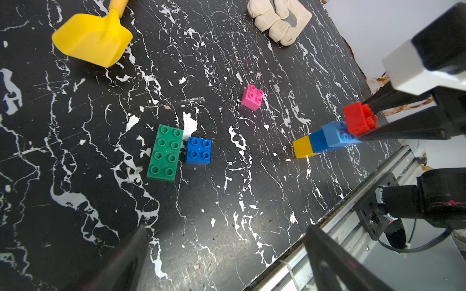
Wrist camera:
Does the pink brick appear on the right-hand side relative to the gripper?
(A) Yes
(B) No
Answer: (A)
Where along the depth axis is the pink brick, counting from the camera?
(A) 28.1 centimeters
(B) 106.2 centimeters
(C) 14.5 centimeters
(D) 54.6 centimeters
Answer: (A)
